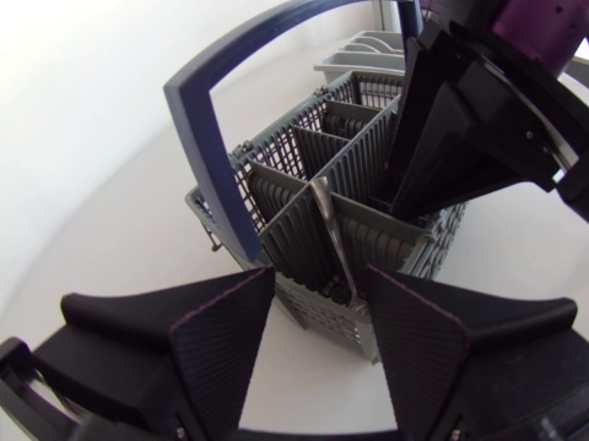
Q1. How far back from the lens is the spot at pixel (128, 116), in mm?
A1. Its depth is about 506 mm.

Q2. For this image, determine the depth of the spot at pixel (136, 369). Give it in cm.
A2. 4 cm, roughly.

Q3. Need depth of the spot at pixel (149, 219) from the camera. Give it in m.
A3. 0.38 m, roughly.

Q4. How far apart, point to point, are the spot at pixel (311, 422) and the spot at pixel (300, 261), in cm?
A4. Looks like 13 cm.

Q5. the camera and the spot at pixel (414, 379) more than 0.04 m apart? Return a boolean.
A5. true

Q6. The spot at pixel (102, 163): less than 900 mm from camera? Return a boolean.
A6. true

